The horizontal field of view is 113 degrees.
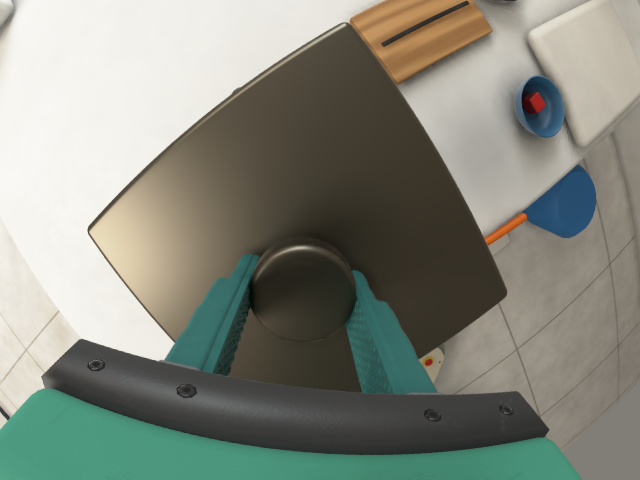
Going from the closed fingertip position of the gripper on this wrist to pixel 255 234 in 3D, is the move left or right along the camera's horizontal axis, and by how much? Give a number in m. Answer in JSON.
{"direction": "left", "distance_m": 0.027}

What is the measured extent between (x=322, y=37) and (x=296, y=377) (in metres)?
0.231

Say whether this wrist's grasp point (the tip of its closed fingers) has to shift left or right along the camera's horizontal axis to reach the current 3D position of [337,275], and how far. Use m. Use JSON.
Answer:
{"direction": "right", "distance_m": 0.021}

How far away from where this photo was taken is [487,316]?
140.1 cm

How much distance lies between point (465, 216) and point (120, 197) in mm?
230

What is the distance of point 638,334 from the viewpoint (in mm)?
1584

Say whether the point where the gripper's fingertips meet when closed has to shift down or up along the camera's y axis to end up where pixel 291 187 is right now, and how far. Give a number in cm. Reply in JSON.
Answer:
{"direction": "up", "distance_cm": 5.7}

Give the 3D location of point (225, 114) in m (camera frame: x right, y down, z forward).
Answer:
(-0.056, -0.075, 0.178)

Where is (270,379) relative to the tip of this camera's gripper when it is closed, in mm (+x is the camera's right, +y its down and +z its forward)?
(-25, 78, 19)

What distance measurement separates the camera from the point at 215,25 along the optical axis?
0.420 m

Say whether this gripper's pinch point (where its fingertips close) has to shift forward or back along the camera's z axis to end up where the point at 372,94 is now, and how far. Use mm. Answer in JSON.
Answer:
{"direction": "back", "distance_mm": 27}

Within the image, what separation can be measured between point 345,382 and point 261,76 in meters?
0.219

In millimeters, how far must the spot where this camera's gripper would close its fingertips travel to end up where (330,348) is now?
56

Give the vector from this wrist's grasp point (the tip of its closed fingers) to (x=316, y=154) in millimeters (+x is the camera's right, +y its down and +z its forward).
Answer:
(10, -76, -19)

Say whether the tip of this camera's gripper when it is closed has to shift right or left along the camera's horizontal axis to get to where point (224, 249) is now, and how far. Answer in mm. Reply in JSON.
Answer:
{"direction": "left", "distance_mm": 48}

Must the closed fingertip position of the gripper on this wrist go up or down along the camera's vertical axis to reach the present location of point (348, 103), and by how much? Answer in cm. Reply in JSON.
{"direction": "up", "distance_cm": 10.6}

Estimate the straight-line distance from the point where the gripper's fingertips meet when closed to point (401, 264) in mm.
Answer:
66

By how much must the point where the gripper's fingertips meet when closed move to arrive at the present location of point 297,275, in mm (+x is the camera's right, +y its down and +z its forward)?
(1, -8, -48)

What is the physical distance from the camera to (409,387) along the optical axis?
9.5 cm

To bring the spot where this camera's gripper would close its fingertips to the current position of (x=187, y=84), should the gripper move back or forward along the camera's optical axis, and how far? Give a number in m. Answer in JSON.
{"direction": "forward", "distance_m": 0.236}
